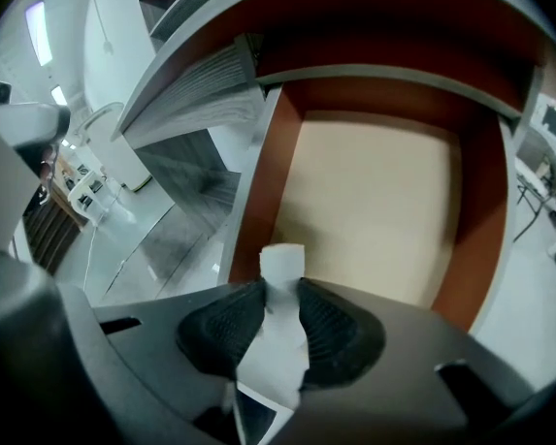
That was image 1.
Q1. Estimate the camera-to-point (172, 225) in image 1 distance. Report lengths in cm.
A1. 64.7

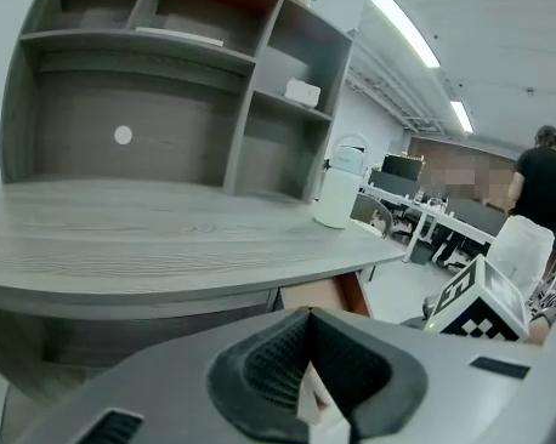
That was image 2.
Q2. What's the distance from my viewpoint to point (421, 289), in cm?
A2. 150.5

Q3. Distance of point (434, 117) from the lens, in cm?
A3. 293.8

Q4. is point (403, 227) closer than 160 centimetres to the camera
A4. no

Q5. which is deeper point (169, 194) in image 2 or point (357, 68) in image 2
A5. point (357, 68) in image 2

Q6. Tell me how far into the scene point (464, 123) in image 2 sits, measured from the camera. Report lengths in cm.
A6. 208.0

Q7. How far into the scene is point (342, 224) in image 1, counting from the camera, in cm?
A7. 12.3

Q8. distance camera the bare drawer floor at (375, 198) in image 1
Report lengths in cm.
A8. 11.2

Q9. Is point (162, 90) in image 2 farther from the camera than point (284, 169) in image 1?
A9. yes

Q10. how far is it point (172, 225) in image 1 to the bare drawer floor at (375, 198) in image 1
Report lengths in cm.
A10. 81.5

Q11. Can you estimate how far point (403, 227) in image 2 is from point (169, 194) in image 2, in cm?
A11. 429.4

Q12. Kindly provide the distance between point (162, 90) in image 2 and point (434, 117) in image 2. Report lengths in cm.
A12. 503.3

